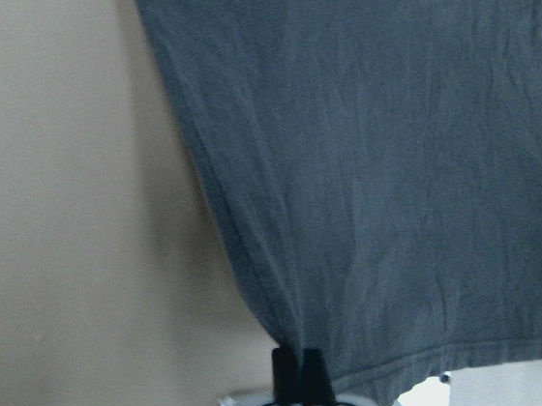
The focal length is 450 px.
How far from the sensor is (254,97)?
0.256 metres

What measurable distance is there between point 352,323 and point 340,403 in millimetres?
135

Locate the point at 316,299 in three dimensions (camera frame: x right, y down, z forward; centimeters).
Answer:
(2.4, 5.2, 24.4)

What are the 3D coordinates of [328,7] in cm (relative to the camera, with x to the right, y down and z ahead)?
(3.9, -13.4, 31.1)

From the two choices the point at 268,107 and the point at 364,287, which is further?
the point at 268,107

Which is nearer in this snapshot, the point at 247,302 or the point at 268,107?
the point at 247,302

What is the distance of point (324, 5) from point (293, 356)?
245mm

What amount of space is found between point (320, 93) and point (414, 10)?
5.75 inches

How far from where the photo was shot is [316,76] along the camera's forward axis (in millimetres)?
285

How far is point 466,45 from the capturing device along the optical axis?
376mm

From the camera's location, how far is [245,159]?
0.243 metres

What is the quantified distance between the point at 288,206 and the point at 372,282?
0.060 meters

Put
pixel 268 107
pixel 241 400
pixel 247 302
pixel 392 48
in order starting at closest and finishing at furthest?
pixel 241 400 < pixel 247 302 < pixel 268 107 < pixel 392 48

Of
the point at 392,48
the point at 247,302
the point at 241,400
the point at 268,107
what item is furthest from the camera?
the point at 392,48

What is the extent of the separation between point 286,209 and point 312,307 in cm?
5.5

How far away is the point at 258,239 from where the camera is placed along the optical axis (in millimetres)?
237

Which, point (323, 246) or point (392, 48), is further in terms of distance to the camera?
point (392, 48)

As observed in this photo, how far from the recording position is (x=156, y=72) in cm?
19.7

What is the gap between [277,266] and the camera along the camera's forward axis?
235 mm

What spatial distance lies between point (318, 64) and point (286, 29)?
0.102 feet

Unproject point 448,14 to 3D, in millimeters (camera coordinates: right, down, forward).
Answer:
(145, -154, 372)

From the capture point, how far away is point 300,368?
0.462ft

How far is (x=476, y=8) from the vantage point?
1.283ft
